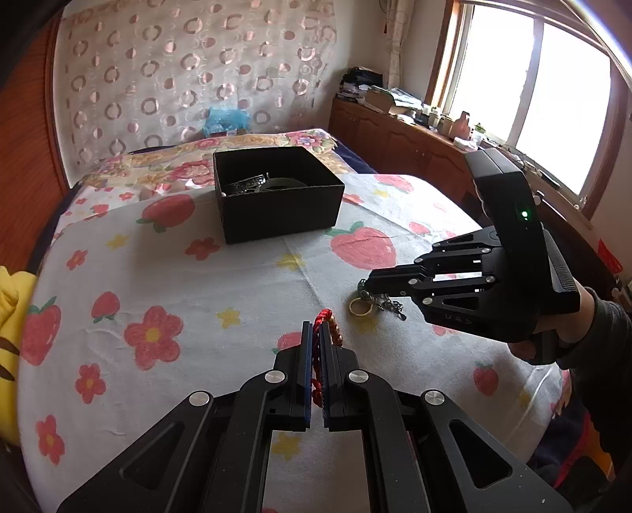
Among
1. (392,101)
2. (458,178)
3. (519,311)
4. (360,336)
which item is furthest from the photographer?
(392,101)

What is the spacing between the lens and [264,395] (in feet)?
0.208

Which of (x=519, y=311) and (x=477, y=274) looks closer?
(x=519, y=311)

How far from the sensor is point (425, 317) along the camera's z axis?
0.159 m

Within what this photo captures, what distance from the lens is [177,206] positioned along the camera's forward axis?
0.272m

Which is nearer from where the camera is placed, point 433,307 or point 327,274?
point 433,307

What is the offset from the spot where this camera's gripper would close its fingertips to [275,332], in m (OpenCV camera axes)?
(-0.031, 0.014, 0.049)

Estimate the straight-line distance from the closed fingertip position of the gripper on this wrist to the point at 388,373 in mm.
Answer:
80

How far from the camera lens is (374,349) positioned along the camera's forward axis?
0.180 metres

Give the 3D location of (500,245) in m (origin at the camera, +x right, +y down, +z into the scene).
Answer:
(0.155, -0.019, 0.160)

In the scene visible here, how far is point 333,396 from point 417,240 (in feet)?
0.894

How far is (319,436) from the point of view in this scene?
0.129 metres

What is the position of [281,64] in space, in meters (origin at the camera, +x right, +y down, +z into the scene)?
(-0.279, -1.665, 1.443)

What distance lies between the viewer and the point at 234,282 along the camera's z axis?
205 millimetres

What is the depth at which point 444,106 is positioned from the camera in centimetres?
149.8

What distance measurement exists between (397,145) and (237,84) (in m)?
1.351

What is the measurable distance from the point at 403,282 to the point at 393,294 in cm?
1.5

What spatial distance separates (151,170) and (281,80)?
1379mm

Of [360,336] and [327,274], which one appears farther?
[327,274]

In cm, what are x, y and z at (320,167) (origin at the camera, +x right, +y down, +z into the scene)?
(0.5, -12.4, 28.0)

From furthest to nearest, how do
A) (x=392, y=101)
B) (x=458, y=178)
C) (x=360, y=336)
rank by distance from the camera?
(x=392, y=101) > (x=458, y=178) > (x=360, y=336)

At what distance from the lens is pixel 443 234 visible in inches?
12.57

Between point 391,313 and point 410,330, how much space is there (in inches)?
0.93

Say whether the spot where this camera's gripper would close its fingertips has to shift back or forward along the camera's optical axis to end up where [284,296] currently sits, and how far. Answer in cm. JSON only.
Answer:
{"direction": "forward", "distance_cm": 7.4}

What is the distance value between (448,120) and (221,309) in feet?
6.117

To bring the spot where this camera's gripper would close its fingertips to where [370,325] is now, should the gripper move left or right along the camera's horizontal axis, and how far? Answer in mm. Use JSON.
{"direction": "right", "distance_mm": 46}

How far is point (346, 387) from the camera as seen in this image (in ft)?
0.231
